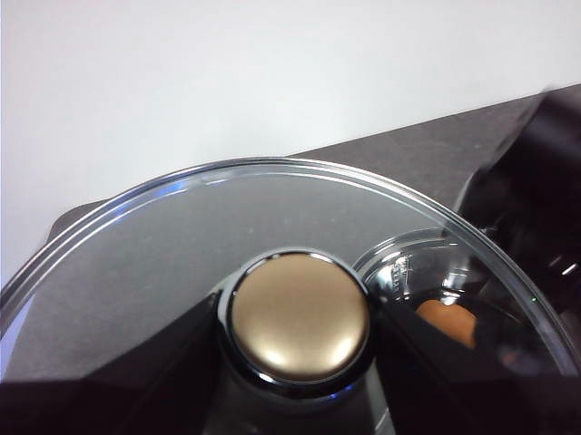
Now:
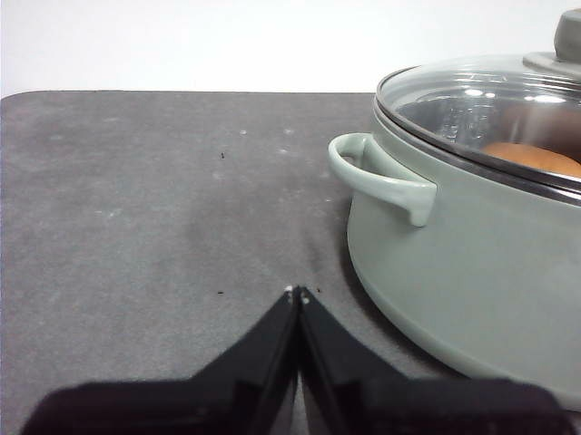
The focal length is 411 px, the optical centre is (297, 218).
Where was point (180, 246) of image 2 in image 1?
hidden
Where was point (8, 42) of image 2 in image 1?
[47, 183]
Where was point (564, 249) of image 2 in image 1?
out of view
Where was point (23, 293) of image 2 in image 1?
out of view
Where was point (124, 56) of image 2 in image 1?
[143, 172]
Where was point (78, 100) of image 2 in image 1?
hidden
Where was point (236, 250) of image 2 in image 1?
hidden
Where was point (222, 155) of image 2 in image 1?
hidden
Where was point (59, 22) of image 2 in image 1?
[84, 160]
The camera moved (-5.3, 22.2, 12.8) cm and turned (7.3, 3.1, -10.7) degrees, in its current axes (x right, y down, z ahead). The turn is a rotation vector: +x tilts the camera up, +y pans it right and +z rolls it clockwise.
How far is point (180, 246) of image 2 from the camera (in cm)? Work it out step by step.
Match in image 1: hidden, so can't triangulate
Depth ~ 34.9 cm
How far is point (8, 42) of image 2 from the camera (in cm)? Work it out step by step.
Match in image 1: (47, 183)
Lens distortion: small
With the camera's turn undone = (47, 183) rotated by (-7.3, -3.1, 10.7) degrees = (25, 186)
Parallax in y = 186 - 42 = 144 px
Pixels from centre = 186 - 218 = -32 px
Depth = (focal length * move down - pixels from centre * move ahead) / parallax = (411 * 22.2 - (-32) * 12.8) / 144 = (9124.2 - (-409.6)) / 144 = 9533.8 / 144 = 66.2 cm
